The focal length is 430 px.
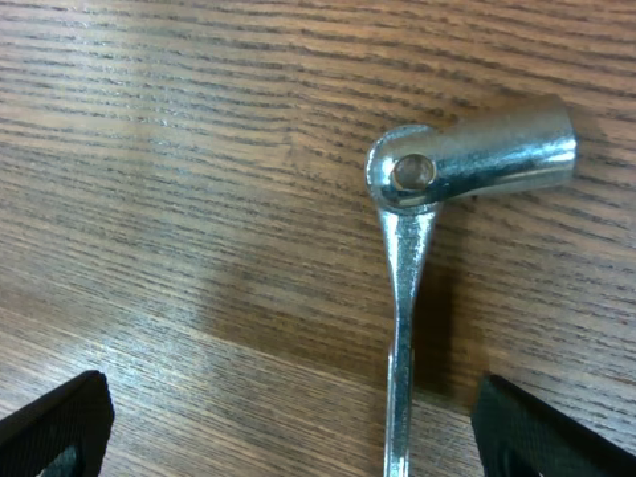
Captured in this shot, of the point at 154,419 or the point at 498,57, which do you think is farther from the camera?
the point at 154,419

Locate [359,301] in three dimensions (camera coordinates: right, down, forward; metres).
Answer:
(0.010, 0.015, 0.101)

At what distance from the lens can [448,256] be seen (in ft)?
0.313

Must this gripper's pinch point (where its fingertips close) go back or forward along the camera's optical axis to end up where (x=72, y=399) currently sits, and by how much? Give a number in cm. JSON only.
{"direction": "back", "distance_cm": 1.9}

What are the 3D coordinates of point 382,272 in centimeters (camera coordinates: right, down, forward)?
(1.4, 0.8, 9.9)

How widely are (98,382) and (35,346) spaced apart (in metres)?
0.056

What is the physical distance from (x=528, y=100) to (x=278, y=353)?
0.079 metres

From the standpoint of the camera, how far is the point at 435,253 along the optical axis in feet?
0.314

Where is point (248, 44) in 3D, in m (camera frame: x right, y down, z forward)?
(-0.016, -0.044, 0.095)

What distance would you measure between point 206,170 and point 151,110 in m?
0.020

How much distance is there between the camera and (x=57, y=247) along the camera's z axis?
116 mm

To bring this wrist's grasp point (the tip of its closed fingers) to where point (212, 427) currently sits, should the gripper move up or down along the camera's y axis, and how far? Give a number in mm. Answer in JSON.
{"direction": "down", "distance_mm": 18}

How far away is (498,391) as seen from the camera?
3.39 inches

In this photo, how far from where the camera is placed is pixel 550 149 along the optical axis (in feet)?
0.259

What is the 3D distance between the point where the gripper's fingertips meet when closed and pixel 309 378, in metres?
0.014

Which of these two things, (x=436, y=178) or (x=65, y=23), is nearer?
(x=436, y=178)

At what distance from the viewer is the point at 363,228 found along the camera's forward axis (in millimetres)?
98

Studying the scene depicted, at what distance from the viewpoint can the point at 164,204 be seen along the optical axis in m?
0.107

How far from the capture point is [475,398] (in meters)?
0.100

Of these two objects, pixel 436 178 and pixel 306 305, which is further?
pixel 306 305

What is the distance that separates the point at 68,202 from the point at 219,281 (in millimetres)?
48

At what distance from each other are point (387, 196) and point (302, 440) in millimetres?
69

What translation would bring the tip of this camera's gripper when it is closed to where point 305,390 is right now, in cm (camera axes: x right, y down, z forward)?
(0.2, 0.4, 1.4)

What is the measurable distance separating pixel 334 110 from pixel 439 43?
2.5cm

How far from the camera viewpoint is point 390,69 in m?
0.091
